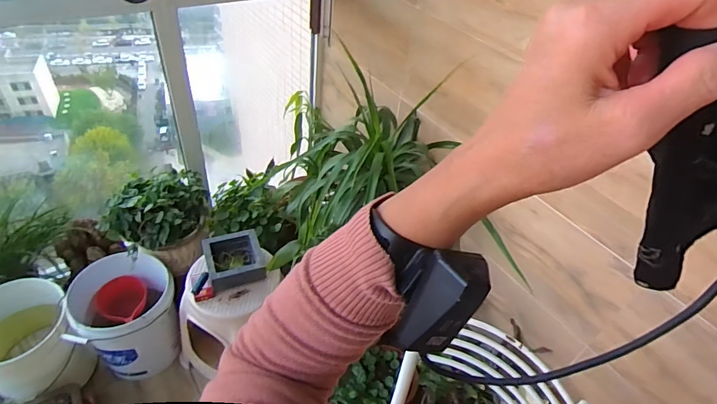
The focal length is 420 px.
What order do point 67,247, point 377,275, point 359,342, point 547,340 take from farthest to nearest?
point 67,247
point 547,340
point 359,342
point 377,275

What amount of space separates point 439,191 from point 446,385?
3.632ft

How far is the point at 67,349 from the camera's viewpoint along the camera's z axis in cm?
128.7

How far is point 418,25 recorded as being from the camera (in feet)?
3.945

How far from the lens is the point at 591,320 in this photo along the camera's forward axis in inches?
41.66

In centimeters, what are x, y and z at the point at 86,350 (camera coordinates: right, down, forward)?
(-85.3, 46.7, 132.8)

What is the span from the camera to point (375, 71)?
144.8cm

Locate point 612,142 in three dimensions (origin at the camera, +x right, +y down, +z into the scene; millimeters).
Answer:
(111, -26, 184)

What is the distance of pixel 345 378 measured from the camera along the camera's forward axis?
4.338 feet

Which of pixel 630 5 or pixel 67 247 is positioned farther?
pixel 67 247

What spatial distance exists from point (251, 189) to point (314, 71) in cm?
53.3

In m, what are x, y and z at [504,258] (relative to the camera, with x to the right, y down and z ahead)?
(0.422, 0.163, 1.225)

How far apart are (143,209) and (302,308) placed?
121.5 centimetres

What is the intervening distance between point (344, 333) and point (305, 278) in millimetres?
46

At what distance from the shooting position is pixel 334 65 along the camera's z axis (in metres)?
1.582

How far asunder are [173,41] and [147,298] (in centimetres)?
83.6

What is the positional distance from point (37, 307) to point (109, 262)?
337 millimetres

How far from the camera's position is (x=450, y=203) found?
0.234 meters

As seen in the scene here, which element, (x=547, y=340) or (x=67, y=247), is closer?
(x=547, y=340)

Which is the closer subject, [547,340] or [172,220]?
[547,340]

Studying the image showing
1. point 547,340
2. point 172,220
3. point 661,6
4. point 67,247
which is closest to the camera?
point 661,6

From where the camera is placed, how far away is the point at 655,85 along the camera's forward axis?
0.180 metres

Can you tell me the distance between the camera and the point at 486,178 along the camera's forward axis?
221 mm
